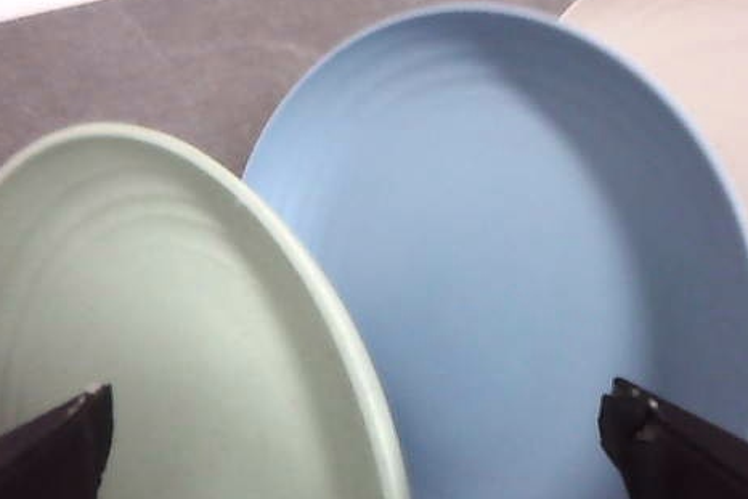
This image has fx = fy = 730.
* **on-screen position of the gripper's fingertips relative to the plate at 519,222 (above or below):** Below.
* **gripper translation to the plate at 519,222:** Right: 5.1 centimetres, up: 0.1 centimetres, forward: 10.9 centimetres.
